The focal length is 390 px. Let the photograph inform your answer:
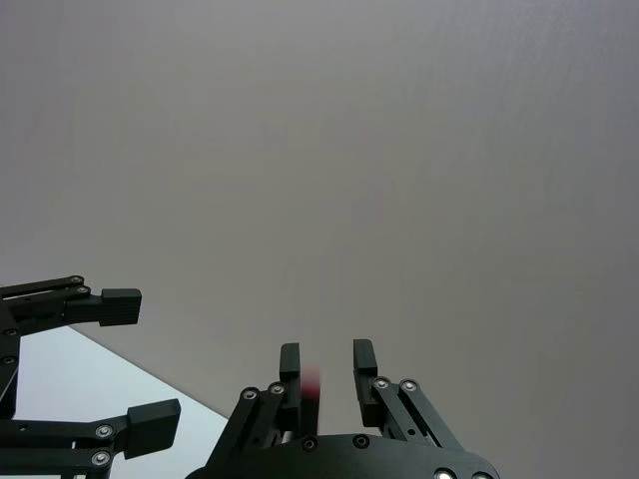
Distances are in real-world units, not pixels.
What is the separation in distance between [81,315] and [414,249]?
0.817ft

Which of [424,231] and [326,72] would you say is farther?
[326,72]

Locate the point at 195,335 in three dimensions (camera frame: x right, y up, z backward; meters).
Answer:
(-0.137, -0.107, -0.439)

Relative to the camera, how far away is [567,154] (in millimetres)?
289

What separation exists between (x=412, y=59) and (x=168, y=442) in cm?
32.7

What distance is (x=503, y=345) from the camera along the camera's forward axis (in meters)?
0.310

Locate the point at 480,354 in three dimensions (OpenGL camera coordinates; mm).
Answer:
(132, -93, -317)

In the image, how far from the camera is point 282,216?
39.0 cm

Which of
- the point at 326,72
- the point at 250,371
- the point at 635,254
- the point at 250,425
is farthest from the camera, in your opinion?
the point at 250,371

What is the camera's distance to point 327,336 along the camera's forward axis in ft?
1.225

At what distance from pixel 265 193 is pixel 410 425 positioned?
31.2 cm

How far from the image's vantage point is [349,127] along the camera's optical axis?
35.9 centimetres

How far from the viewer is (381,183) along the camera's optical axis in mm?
348

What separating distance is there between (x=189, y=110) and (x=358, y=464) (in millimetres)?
420

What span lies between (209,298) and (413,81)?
0.980ft

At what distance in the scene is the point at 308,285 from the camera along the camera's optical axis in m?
0.381

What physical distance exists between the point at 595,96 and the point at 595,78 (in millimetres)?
13

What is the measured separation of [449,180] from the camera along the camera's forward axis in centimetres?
32.4

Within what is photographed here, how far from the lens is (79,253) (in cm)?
51.5

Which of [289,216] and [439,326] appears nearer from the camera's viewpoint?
[439,326]

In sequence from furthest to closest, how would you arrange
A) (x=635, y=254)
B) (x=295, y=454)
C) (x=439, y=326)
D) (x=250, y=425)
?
(x=439, y=326) > (x=635, y=254) > (x=250, y=425) > (x=295, y=454)

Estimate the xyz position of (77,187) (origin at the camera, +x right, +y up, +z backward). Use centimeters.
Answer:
(-31.6, 7.0, -51.4)

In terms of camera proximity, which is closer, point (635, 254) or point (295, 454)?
point (295, 454)
